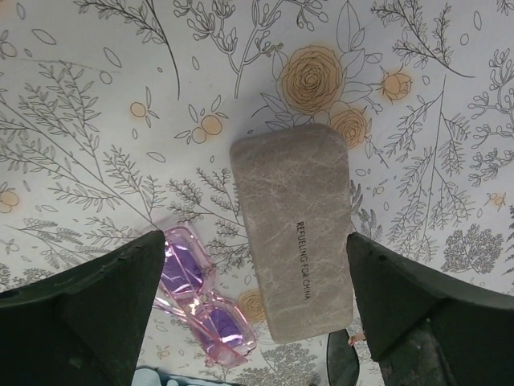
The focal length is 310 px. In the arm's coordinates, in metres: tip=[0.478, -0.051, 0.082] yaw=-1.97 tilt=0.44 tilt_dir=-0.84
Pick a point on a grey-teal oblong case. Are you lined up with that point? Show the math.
Grey-teal oblong case: at (291, 178)
Spot straight below the gripper: (243, 203)
Offset right in the image ≈ 0.026 m
Offset up in the image ≈ 0.014 m
Image right, in the arm's axes = (cos(yaw), sin(yaw)) = (cos(-1.97), sin(-1.97)) = (-0.389, -0.921)
Image up, in the arm's axes = (-sin(yaw), cos(yaw)) = (0.921, -0.389)
Move = offset right * image right + offset up * image up = 0.026 * (-0.389, -0.921) + 0.014 * (0.921, -0.389) = (0.003, -0.029) m
Goal = tip + move = (0.478, -0.051) + (0.003, -0.029) = (0.481, -0.080) m
Length of the move = sqrt(0.003^2 + (-0.029)^2) = 0.029 m
Lined up (within 0.02 m)? 0.029 >= 0.02, so no
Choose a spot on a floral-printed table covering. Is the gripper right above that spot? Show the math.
Floral-printed table covering: at (129, 96)
Spot straight below the gripper: (243, 203)
Offset right in the image ≈ -0.059 m
Offset up in the image ≈ 0.054 m
Image right, in the arm's axes = (cos(yaw), sin(yaw)) = (cos(-1.97), sin(-1.97)) = (-0.389, -0.921)
Image up, in the arm's axes = (-sin(yaw), cos(yaw)) = (0.921, -0.389)
Move = offset right * image right + offset up * image up = -0.059 * (-0.389, -0.921) + 0.054 * (0.921, -0.389) = (0.073, 0.033) m
Goal = tip + move = (0.478, -0.051) + (0.073, 0.033) = (0.551, -0.018) m
Length of the move = sqrt(0.073^2 + 0.033^2) = 0.080 m
Lined up (within 0.02 m)? 0.080 >= 0.02, so no
